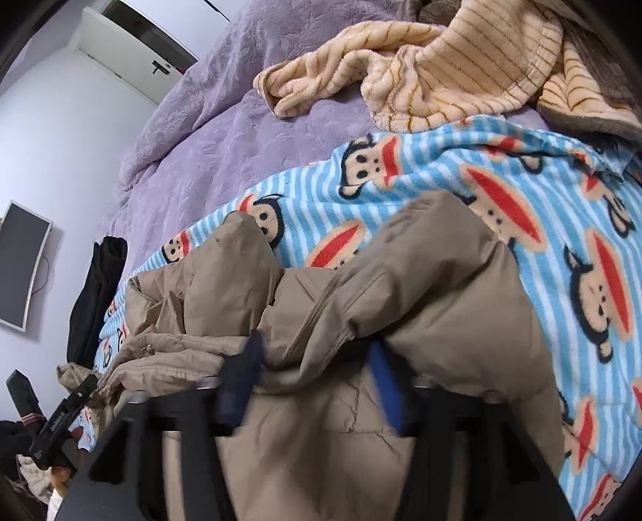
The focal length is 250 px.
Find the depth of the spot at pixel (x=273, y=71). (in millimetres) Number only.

274

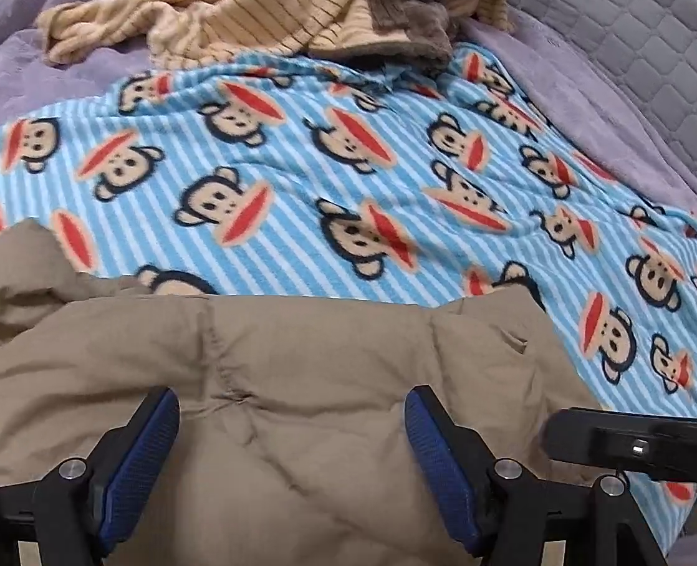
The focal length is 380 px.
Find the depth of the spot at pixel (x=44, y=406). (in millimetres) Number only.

90

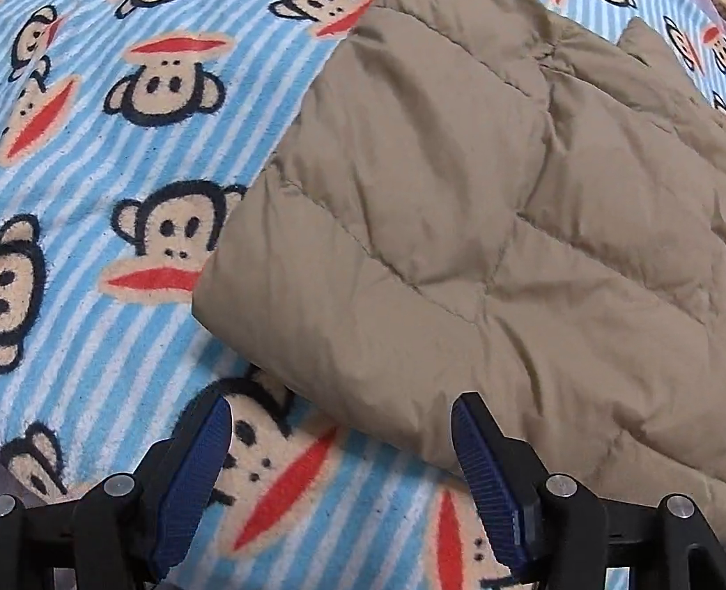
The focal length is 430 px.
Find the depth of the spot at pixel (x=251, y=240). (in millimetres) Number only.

149

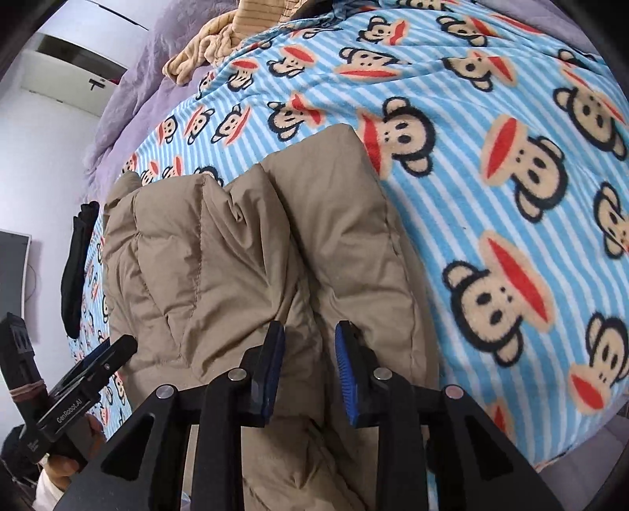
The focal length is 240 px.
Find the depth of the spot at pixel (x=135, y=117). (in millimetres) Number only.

547

